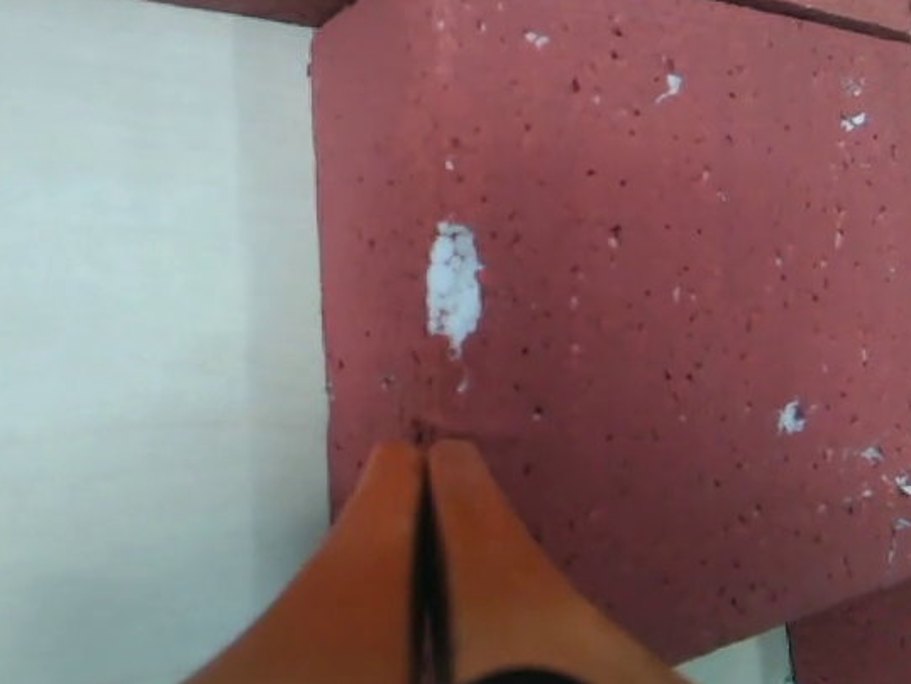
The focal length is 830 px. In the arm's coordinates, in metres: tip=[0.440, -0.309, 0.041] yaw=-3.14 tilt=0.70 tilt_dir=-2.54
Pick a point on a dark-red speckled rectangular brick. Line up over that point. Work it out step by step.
Dark-red speckled rectangular brick: pixel (701, 195)
Going straight down, the gripper lands at: (289, 458)
Offset right in the picture ≈ 0.052 m
Offset up in the picture ≈ 0.048 m
Picture right, in the arm's axes = (cos(yaw), sin(yaw)) = (cos(-3.14), sin(-3.14)) = (-1.000, -0.002)
Picture up, in the arm's axes = (-sin(yaw), cos(yaw)) = (0.002, -1.000)
Move = offset right × picture right + offset up × picture up = 0.052 × (-1.000, -0.002) + 0.048 × (0.002, -1.000) = (-0.052, -0.048) m
Target = tip + move = (0.440, -0.309) + (-0.052, -0.048) = (0.388, -0.357) m
Length of the move = √((-0.052)² + (-0.048)²) = 0.071 m
Already lined up (within 0.02 m)? 0.071 ≥ 0.02, so no
